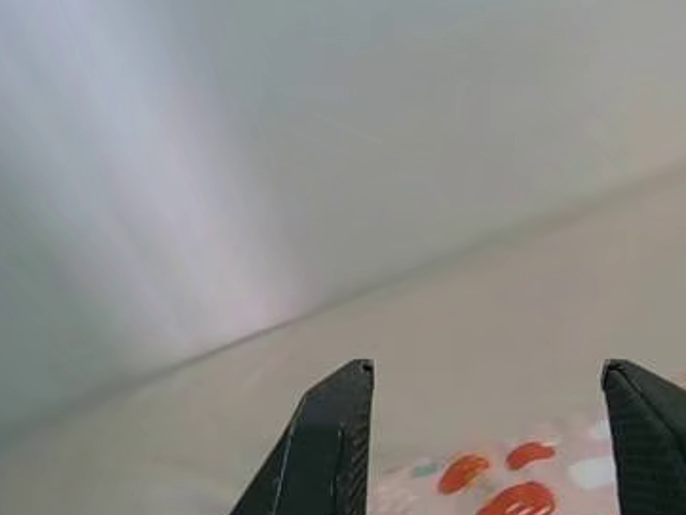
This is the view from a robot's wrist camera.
Find the depth of point <200, 375>. In cm, please. A rough figure will do. -> approx. 97 cm
Could you estimate how far point <299, 352> is from the camera in cm? A rough figure will do. -> approx. 93 cm
I need to know: is point <259, 487> nearer the camera than point <527, 2> is? (Y/N) -> Y
Let me know the depth of point <145, 27>. In cm, please. A rough figure will do. -> approx. 86 cm
Give me the range from the camera to point <122, 483>. In cm, please. A rough figure will do. -> approx. 85 cm
Let me know the depth of point <175, 65>. In cm, please. A rough figure will do. -> approx. 88 cm
